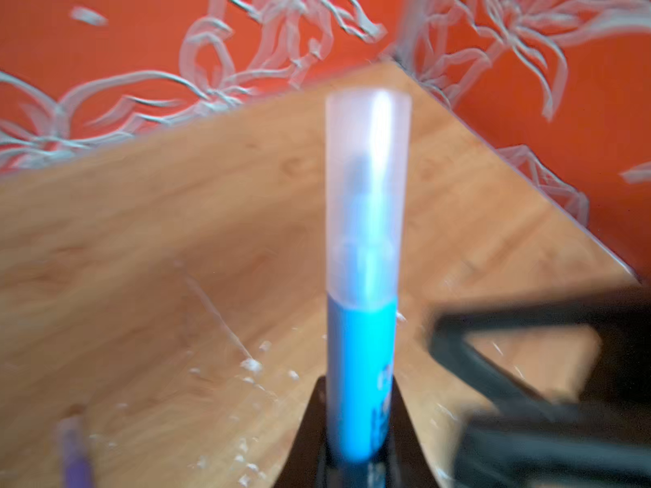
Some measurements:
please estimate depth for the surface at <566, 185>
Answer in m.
Estimated at 0.502m.
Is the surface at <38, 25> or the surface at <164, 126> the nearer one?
The surface at <38, 25> is nearer.
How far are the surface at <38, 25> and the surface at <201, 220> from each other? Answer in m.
0.256m
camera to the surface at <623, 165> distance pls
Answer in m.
Maybe 0.418m.
